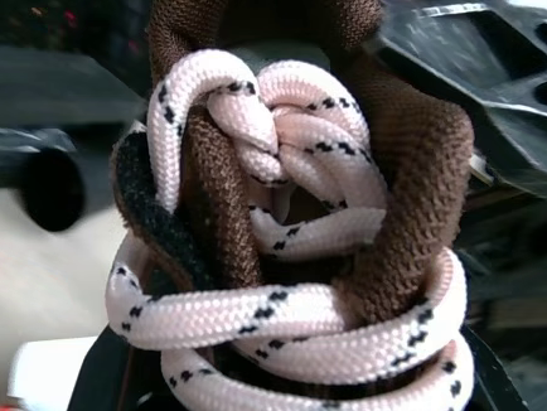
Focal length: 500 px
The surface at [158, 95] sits 0.06 m from the camera.
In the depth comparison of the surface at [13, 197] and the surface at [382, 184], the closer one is the surface at [382, 184].
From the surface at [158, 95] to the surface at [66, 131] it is 0.45 m.
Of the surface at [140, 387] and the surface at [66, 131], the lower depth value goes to the surface at [140, 387].
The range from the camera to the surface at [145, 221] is 0.06 m.
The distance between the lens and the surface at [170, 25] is 0.07 m.
